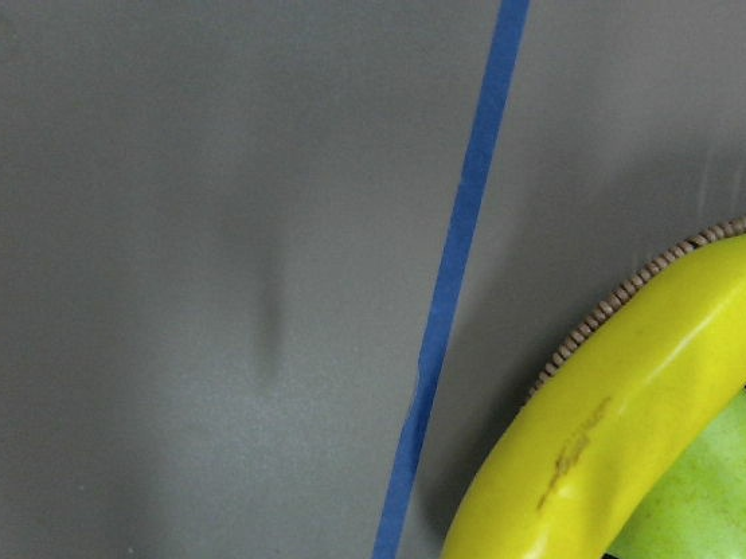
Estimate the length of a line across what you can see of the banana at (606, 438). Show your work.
Real span ≈ 4.2 cm
Opposite edges: (540, 390), (659, 477)
Apparent span = sqrt((659 - 540)^2 + (477 - 390)^2) = 147 px
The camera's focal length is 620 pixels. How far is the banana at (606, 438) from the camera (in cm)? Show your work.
Depth = focal length * real span / apparent span = 620 * 4.2 / 147 = 17.7 cm
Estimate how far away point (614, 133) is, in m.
0.23
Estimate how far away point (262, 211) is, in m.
0.22
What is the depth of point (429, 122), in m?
0.22
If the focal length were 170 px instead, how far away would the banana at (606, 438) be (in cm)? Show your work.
Depth = focal length * real span / apparent span = 170 * 4.2 / 147 = 4.9 cm
